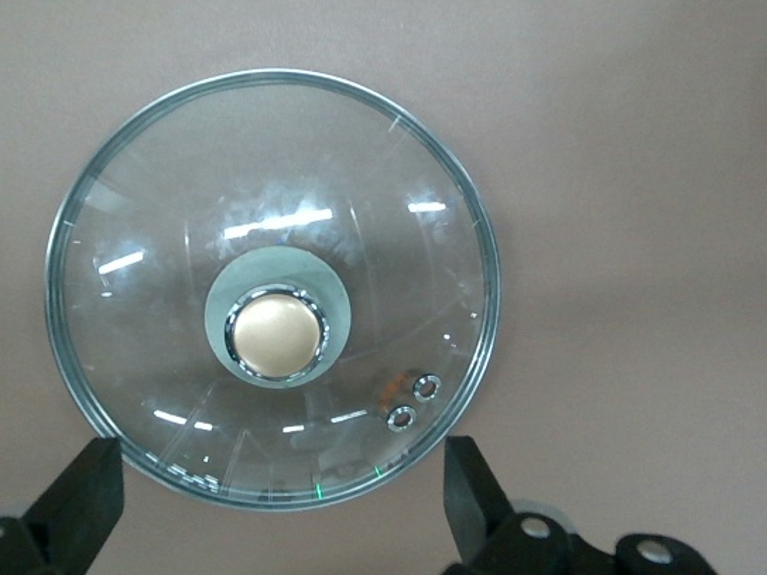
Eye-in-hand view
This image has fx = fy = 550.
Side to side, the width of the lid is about 24 cm.
